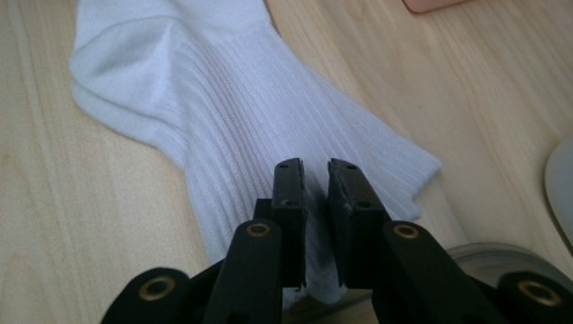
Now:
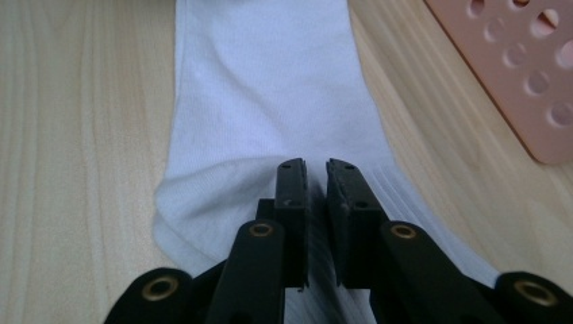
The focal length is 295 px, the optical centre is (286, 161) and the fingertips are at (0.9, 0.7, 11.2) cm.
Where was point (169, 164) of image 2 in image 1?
[77, 34]
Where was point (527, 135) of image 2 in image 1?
out of view
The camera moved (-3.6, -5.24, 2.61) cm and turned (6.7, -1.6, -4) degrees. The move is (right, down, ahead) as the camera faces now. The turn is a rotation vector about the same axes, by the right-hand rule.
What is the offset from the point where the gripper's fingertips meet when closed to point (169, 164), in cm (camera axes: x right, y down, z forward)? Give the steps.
Same point in image 1: (77, 34)
Lens distortion: small
Corrected for the turn = (77, 34) rotated by (-6.7, 1.6, 4) degrees = (105, 62)
Parallax in y = 62 - 164 = -102 px
Pixels from centre = 62 - 161 = -99 px
Depth = (focal length * move down - pixels from centre * move ahead) / parallax = (295 * (-5.24) - (-99) * 2.61) / (-102) = (-1545.8 - (-258.39)) / (-102) = -1287.41 / (-102) = 12.6 cm
Right of the camera = (x - centre x) * depth / focal length = (169 - 286) * 12.6 / 295 = -5.0 cm
Down from the camera = (y - centre y) * depth / focal length = (164 - 161) * 12.6 / 295 = 0.1 cm
Offset = (right, down, depth) - fingertips = (-5.0, 0.1, 12.6) - (0.9, 0.7, 11.2) = (-5.9, -0.6, 1.4) cm
Would closing now pinch that exact spot? no
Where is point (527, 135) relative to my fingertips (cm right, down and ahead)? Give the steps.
Same point in image 1: out of view, so can't triangulate
Estimated depth: about 12.3 cm
Right of the camera: about 10.2 cm
Down from the camera: about -1.1 cm
Offset = (right, down, depth) - fingertips = (10.2, -1.1, 12.3) - (0.9, 0.7, 11.2) = (9.3, -1.8, 1.1) cm
Would closing now pinch that exact spot? no
